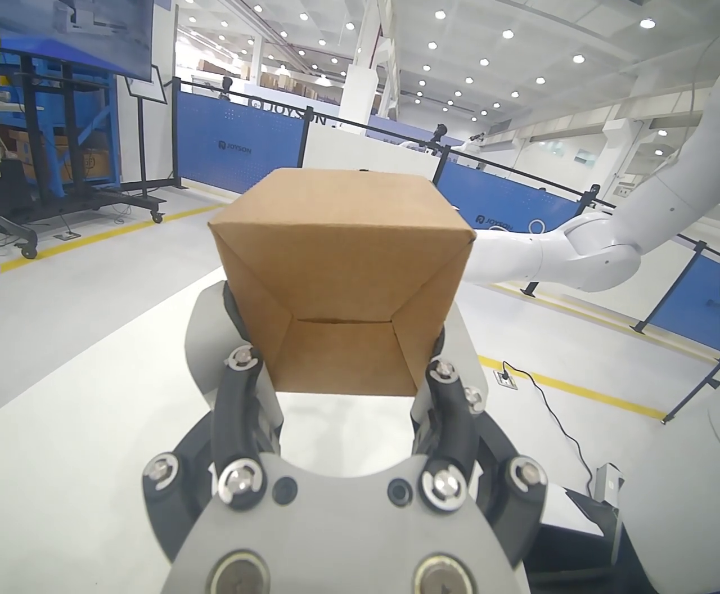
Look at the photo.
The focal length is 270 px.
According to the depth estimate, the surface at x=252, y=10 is 4.15 m from the camera.
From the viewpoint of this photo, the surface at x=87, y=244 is 1.67 m away.
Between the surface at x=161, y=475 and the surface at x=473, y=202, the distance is 3.16 m.
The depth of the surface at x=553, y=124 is 4.58 m.
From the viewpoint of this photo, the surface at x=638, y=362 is 2.20 m away.
